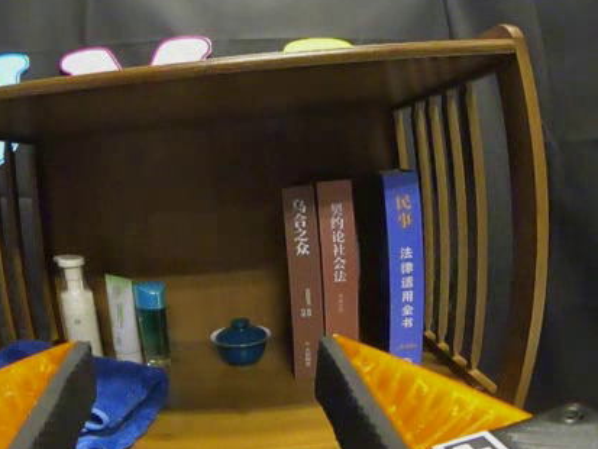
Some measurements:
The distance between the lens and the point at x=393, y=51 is 32.6 cm.
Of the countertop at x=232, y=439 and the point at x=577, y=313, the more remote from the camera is the point at x=577, y=313.
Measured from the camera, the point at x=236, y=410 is 47.6 cm away.
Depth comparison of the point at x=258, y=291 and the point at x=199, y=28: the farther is the point at x=199, y=28.
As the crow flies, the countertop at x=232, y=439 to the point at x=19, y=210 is 41.6 cm.
